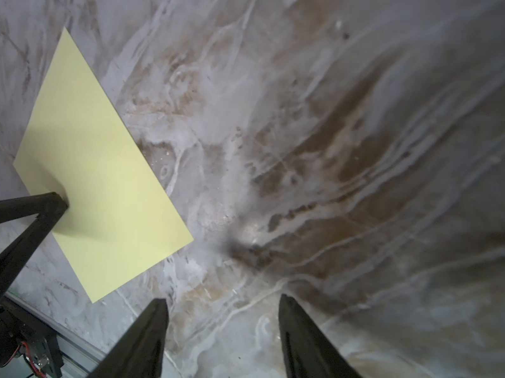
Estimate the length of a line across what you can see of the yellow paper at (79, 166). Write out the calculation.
Actual size ≈ 14.5 cm
Edge pixels: (37, 97), (143, 271)
Size in pixels = √((143 − 37)² + (271 − 97)²) = 204 px
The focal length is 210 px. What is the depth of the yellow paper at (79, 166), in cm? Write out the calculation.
Distance from the camera = focal length × actual size ÷ size in pixels = 210 × 14.5 ÷ 204 = 14.9 cm
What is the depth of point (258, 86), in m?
0.089
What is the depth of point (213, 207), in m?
0.113
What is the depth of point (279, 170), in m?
0.093
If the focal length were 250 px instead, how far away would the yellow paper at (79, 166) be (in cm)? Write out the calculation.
Distance from the camera = focal length × actual size ÷ size in pixels = 250 × 14.5 ÷ 204 = 17.8 cm
